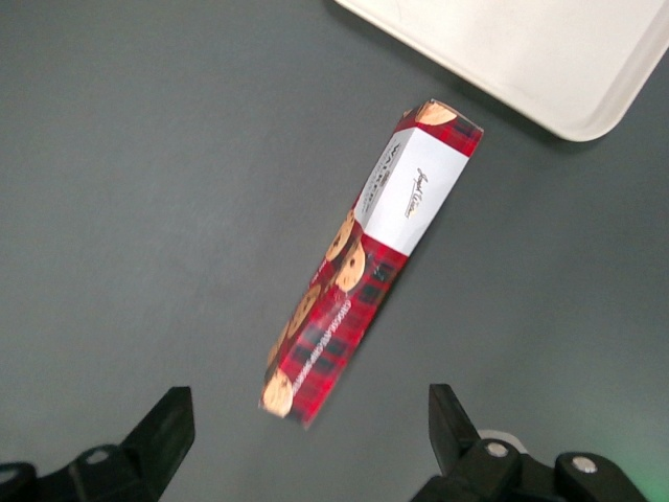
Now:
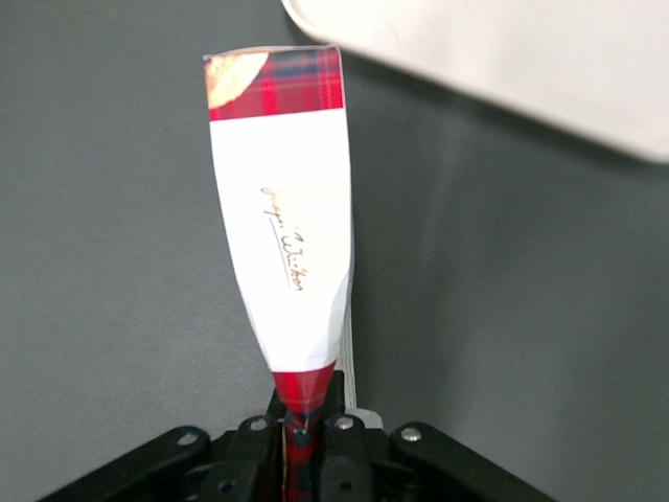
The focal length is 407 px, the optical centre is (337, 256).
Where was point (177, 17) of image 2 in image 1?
out of view
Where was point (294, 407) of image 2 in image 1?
on the gripper
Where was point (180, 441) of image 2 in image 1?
on the gripper
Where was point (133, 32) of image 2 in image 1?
out of view
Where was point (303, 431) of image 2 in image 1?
moved
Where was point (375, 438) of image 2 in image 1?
on the gripper
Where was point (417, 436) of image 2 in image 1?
on the gripper
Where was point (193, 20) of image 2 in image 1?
out of view
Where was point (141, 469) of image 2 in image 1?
on the gripper
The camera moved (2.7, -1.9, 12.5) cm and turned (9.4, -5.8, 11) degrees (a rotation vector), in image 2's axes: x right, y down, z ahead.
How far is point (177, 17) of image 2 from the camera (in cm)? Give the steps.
In image 1: out of view, so can't triangulate
Depth by eye ≈ 23.1 cm
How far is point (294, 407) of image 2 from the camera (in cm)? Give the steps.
In image 1: it moves with the camera, so can't triangulate
Depth by eye ≈ 11.7 cm
